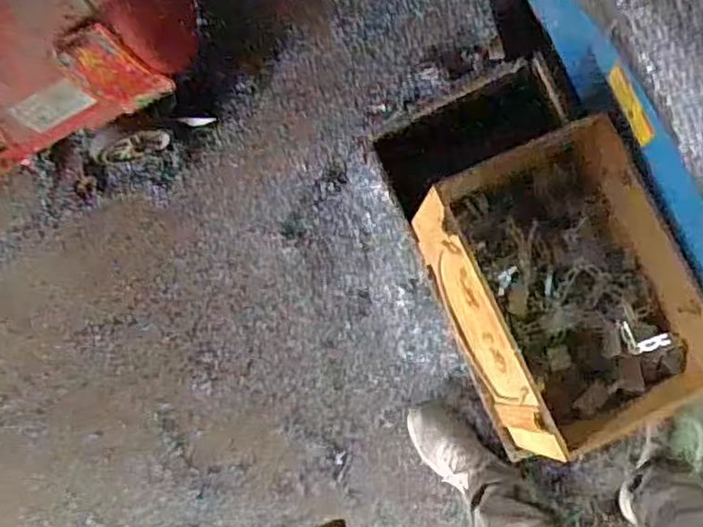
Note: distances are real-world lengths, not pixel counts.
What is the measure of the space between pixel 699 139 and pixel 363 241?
0.808 m

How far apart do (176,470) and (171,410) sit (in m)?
0.122

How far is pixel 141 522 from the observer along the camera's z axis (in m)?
1.451

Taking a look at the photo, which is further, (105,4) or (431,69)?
(431,69)

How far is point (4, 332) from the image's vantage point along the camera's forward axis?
1600mm

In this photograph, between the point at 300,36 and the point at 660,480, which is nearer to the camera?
the point at 660,480

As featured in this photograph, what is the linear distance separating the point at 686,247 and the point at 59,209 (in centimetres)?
122.9

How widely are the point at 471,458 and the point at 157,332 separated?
27.45 inches

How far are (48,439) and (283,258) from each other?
641mm

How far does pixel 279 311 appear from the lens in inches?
55.96

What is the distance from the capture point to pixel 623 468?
1.279 m

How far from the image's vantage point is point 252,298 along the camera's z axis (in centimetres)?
143.6

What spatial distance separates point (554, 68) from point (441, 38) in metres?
0.389

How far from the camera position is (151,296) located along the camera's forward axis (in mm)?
1484

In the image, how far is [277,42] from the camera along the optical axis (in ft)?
4.736

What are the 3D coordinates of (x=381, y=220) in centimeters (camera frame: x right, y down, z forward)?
(6.0, -8.4, 136.8)

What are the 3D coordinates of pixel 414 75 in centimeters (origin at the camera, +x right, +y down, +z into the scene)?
(12.8, -37.9, 139.9)

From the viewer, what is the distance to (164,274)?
1.479 m

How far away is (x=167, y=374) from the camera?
1.464 meters

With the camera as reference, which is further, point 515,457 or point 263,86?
point 263,86

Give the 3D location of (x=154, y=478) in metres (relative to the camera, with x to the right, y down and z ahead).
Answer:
(-0.409, 0.449, 1.447)
